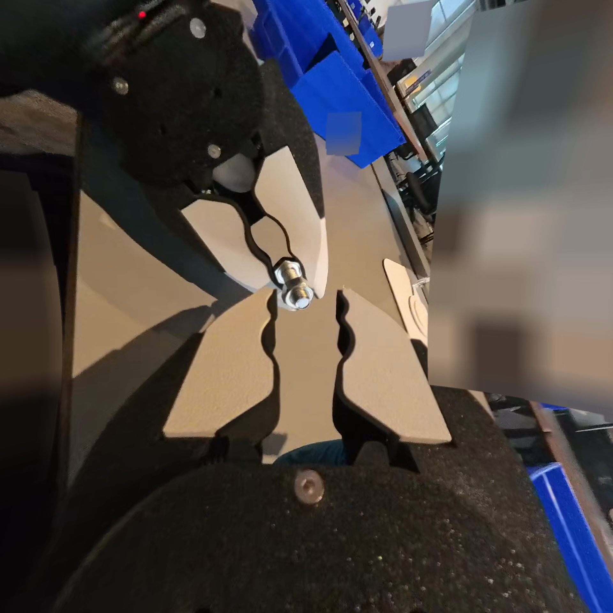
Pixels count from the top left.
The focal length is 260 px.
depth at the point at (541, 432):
1529 mm
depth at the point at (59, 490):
101 mm
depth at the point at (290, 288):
141 mm
